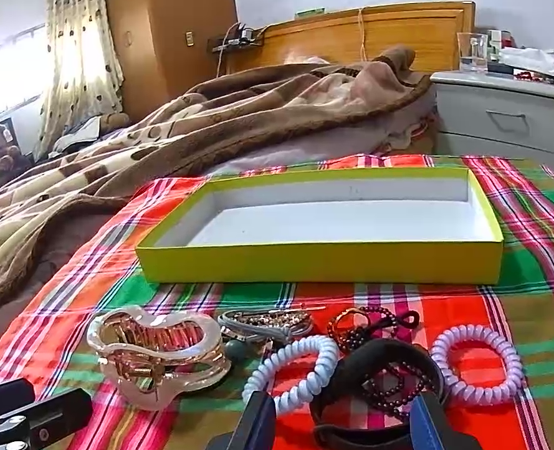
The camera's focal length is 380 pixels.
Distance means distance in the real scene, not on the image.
### Can you measure the point at (436,61) to the point at (285,379)? Roughly is fine.
5ft.

### How far from the camera would you say the point at (436,61) is? Roughly is fine.
4ft.

### I'm trying to figure out if the point at (44,154) or the point at (350,373) is closer to the camera. Which?
The point at (350,373).

### From the camera's point of view, is the point at (285,379) or the point at (66,132) farther away?
The point at (66,132).

